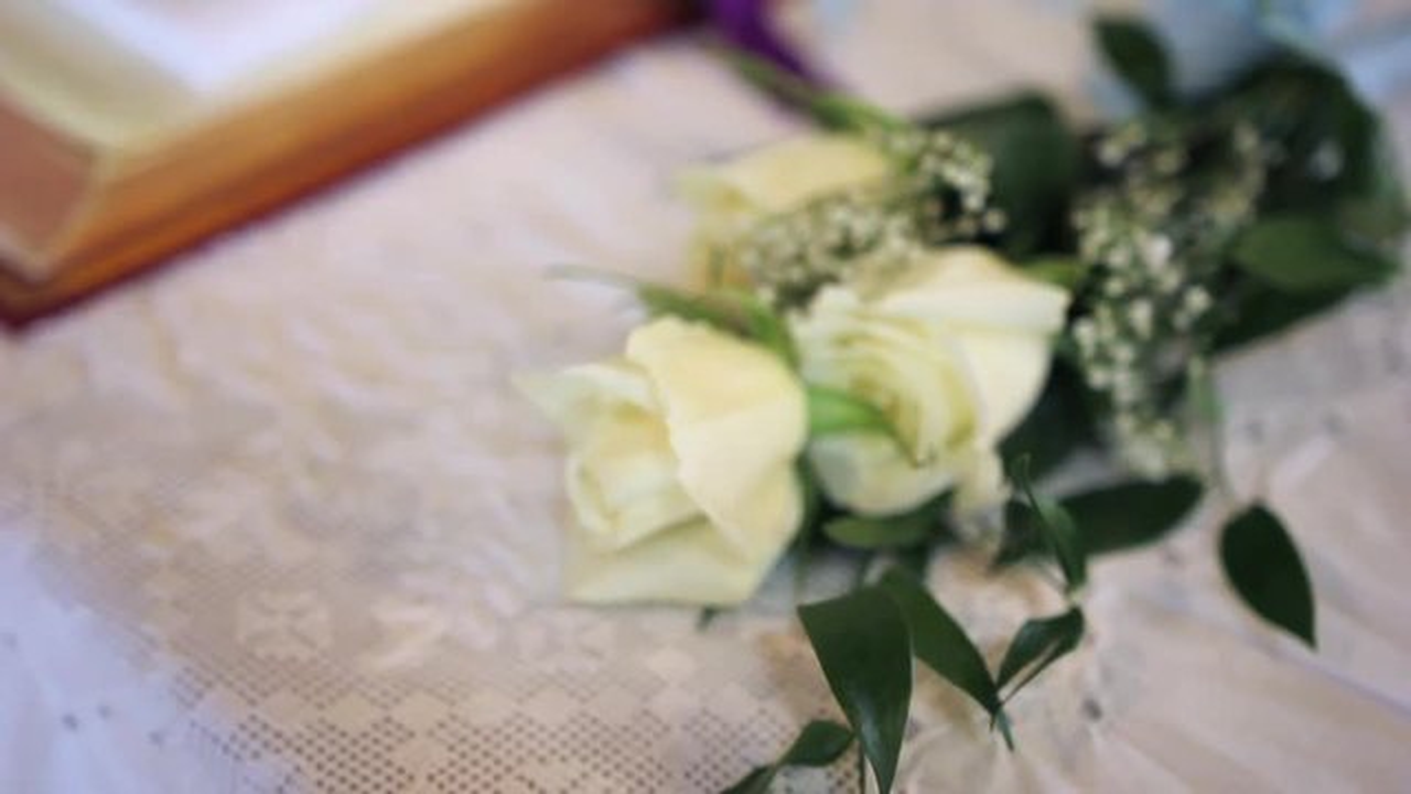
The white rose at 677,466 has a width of 2 inches.
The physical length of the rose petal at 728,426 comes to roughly 2 inches.
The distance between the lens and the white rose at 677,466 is 14 inches.
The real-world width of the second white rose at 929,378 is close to 2 inches.
